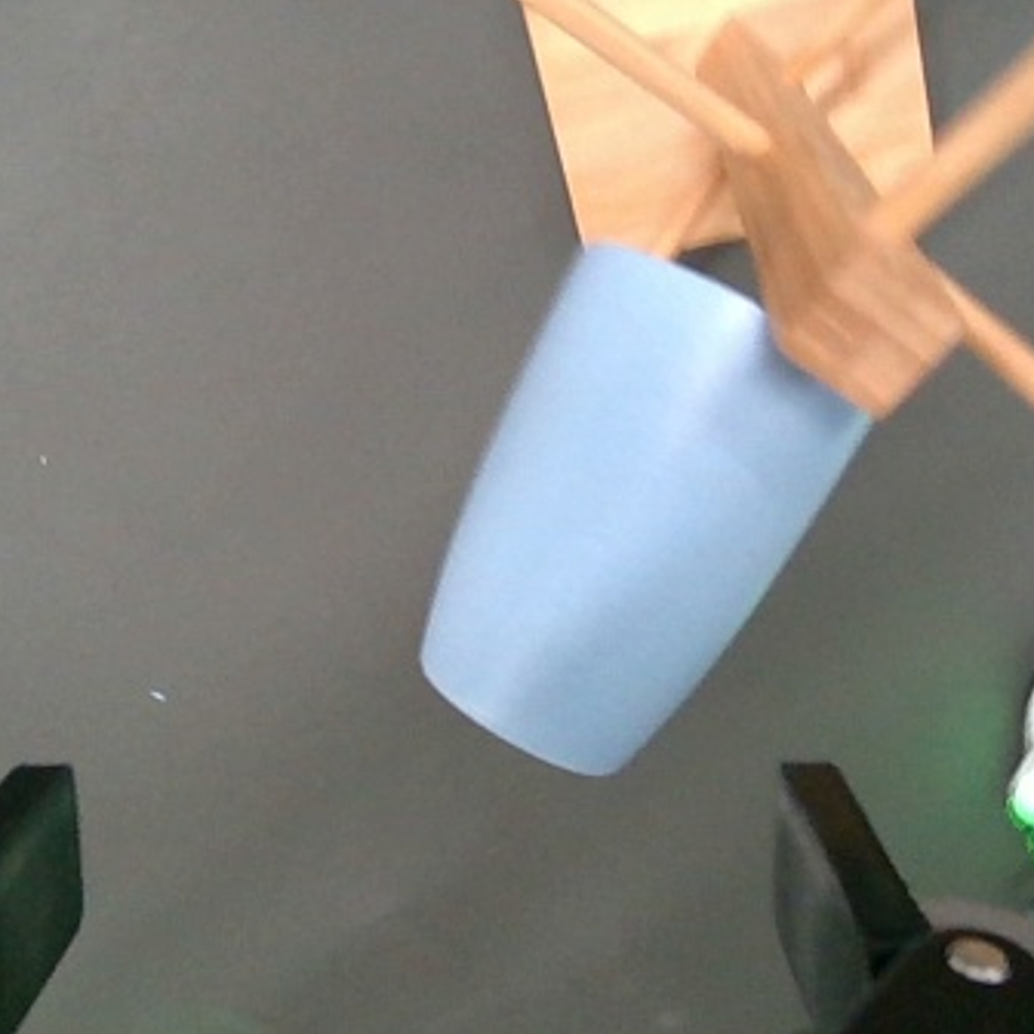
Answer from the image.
How wide should I open the fingers to get around the cup?
68 millimeters

What is the true length of the cup, not its size in pixels?
105 millimeters

Camera-to-cup range?
241 millimeters

